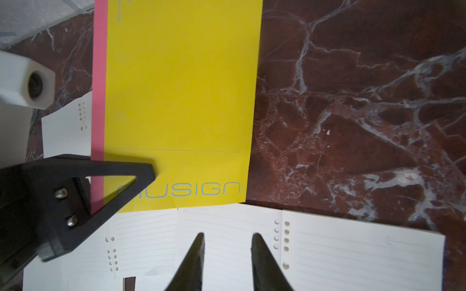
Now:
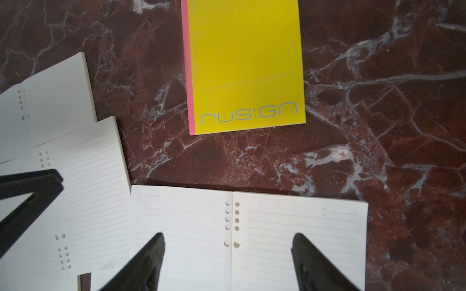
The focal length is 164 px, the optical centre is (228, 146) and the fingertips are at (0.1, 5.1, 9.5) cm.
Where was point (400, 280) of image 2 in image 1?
out of view
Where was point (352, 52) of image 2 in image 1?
[422, 68]
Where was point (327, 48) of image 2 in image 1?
[392, 65]
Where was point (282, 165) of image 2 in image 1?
[338, 186]
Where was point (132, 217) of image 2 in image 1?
[178, 227]
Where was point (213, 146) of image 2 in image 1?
[260, 162]
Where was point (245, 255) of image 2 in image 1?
[296, 278]
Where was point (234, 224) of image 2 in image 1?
[283, 244]
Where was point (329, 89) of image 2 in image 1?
[393, 107]
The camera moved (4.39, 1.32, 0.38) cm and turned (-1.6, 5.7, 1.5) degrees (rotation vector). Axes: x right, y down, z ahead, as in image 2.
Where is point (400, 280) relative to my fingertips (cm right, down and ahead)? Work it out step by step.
Same point in image 1: out of view, so can't triangulate
Depth by eye ≈ 17.6 cm
Right of the camera ≈ 18.7 cm
Down from the camera ≈ 13.5 cm
Offset = (right, down, depth) - fingertips = (18.7, 13.5, 17.6) - (0.1, 5.1, 9.5) = (18.6, 8.4, 8.1) cm
Is that point where the fingertips would close? no
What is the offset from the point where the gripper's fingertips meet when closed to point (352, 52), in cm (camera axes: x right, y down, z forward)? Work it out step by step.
Same point in image 1: (422, 68)
Lens distortion: small
Corrected for the turn = (422, 68) rotated by (1.6, -5.7, -1.5) degrees = (387, 66)
Shift in x = 387 - 352 = 35 px
Pixels from centre = 387 - 228 = 159 px
Depth = (focal length · move right - pixels from centre · move ahead) / shift = (164 · 4.39 - 159 · 0.38) / 35 = (719.96 - 60.42) / 35 = 659.54 / 35 = 18.8 cm
Right of the camera ≈ 14.4 cm
Down from the camera ≈ -10.1 cm
Offset = (right, down, depth) - fingertips = (14.4, -10.1, 18.8) - (0.1, 5.1, 9.5) = (14.3, -15.2, 9.3) cm
Is that point where the fingertips would close? no
